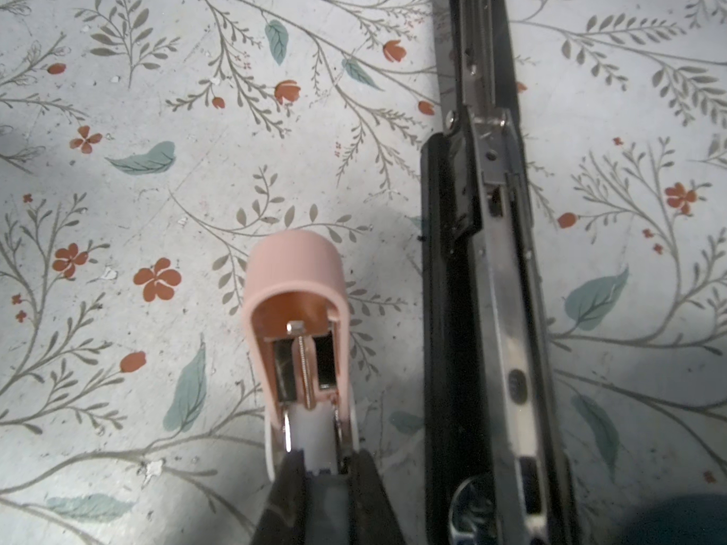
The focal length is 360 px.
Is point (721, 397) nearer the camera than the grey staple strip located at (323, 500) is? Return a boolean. false
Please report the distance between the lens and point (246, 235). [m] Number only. 0.139
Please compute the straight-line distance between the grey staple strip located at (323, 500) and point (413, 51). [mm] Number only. 171
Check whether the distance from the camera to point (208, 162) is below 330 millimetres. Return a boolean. true
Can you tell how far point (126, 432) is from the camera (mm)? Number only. 119
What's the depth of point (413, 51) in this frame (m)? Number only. 0.168
